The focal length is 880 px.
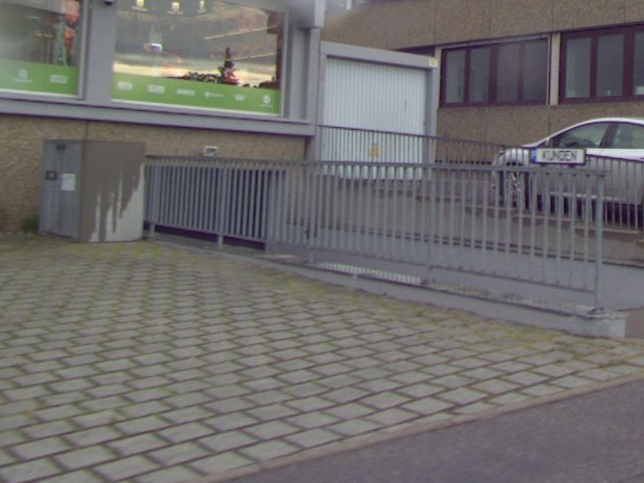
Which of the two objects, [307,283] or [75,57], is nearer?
[75,57]

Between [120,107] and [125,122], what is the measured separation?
0.90 ft

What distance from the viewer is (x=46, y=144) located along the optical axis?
1238cm

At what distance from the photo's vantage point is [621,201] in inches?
461

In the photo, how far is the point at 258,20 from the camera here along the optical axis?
53.8ft

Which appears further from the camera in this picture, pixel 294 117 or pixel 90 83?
pixel 294 117

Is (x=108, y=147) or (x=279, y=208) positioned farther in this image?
(x=108, y=147)

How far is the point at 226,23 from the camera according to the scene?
1778 centimetres

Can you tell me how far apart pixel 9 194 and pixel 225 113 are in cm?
351

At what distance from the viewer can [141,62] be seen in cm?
1414

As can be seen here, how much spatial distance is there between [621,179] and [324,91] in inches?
239

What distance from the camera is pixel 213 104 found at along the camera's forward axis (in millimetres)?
14915

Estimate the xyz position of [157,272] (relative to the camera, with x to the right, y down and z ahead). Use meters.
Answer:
(-1.59, 0.27, 9.07)

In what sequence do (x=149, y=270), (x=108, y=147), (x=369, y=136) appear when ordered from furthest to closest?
(x=369, y=136) > (x=108, y=147) > (x=149, y=270)

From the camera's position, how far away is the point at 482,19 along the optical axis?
23.1 metres

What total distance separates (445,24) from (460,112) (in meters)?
2.54

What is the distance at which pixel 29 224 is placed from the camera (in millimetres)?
12896

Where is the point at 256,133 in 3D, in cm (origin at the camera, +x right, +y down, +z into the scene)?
(-110, -178, 1523)

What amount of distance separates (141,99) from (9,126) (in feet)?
6.87

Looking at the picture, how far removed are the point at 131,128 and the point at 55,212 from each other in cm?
231

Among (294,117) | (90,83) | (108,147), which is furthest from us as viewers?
(294,117)

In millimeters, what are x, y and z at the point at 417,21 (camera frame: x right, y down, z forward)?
(2796, -6193, 25268)

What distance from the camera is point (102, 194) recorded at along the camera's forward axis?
11.6 meters
